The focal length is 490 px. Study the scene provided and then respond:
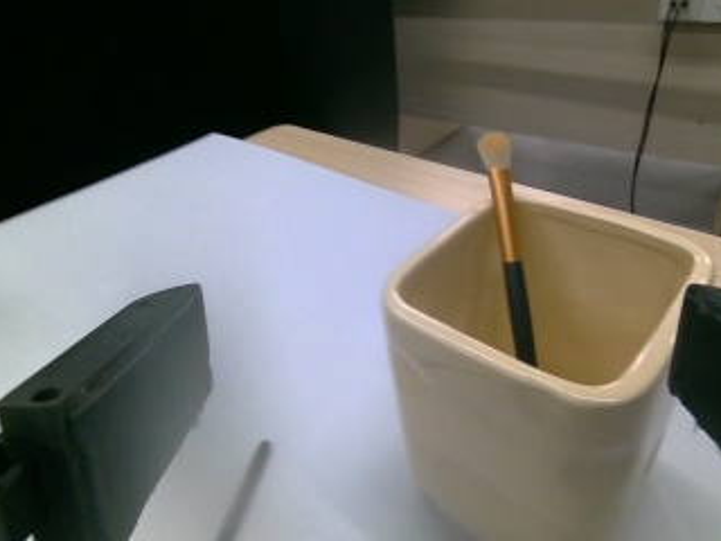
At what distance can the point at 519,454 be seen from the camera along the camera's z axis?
131 millimetres

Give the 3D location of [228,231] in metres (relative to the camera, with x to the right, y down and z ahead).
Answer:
(-0.111, -0.034, 0.425)

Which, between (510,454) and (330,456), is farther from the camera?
(330,456)

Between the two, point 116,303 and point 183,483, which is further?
point 116,303

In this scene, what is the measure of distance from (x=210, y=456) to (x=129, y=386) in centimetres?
19.9

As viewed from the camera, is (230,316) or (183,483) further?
(230,316)

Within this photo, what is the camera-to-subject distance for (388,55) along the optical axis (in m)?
1.28

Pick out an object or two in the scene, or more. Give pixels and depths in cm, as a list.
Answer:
- cup [532,429]: 12.2 cm
- brush [508,260]: 17.6 cm

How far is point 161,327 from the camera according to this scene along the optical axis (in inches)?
2.96

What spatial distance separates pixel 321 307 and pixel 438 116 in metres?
1.50

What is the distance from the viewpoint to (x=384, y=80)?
1300mm

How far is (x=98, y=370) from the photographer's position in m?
0.06

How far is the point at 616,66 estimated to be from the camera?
120.1 centimetres

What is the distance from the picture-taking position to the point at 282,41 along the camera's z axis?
102.6cm

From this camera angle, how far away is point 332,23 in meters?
1.11

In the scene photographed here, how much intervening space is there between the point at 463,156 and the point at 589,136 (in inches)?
25.23

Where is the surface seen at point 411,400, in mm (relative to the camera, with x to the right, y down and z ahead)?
(17, 43, 163)

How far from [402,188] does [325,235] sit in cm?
12.0
